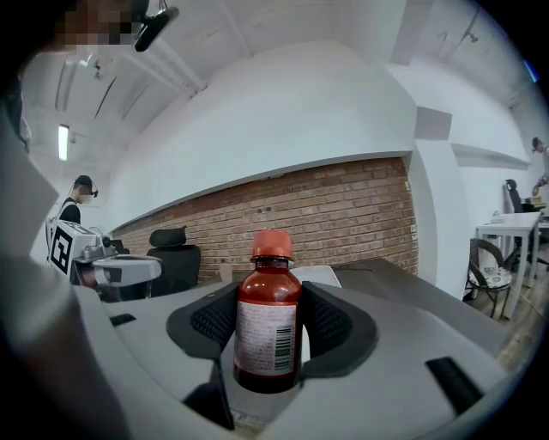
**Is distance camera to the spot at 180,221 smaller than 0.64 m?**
No

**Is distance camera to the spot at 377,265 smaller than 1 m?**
Yes

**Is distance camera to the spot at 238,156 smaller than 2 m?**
Yes

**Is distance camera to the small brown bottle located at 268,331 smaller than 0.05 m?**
No

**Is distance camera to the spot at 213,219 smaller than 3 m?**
Yes

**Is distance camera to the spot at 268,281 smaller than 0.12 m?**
Yes

